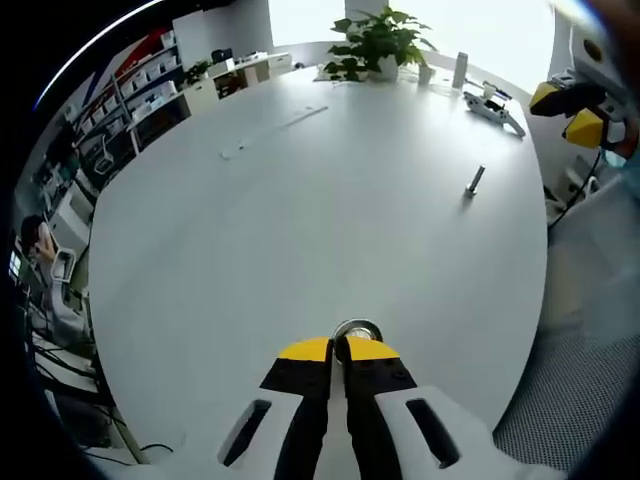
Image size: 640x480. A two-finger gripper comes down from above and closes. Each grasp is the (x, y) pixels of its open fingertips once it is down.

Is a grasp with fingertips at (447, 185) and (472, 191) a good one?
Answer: No

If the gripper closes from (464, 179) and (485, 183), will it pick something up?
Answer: Yes

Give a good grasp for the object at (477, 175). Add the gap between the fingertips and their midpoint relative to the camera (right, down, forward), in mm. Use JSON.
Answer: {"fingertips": [[463, 174], [487, 189]], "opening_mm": 43, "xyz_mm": [208, -92, 252]}

